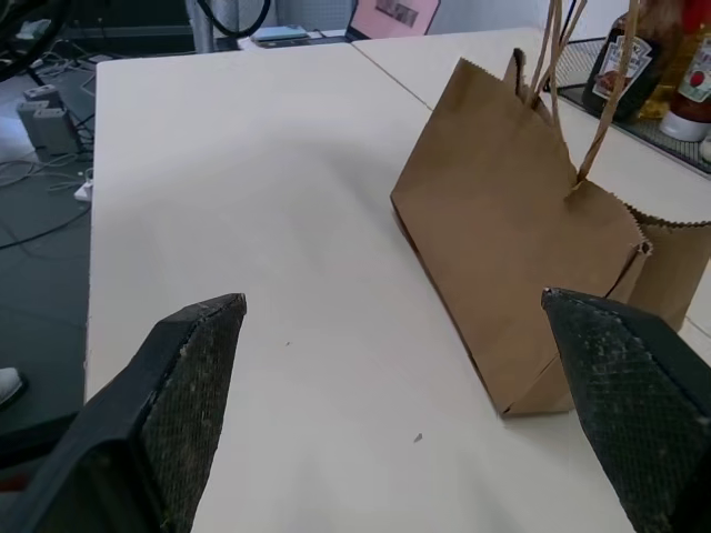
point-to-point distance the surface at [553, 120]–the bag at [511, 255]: 8.0 centimeters
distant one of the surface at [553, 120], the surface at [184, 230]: the surface at [184, 230]
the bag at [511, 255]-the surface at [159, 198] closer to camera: the bag at [511, 255]
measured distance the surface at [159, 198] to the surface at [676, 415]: 39.2 centimeters
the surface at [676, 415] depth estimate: 6.2 centimeters
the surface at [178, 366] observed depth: 6.8 centimeters
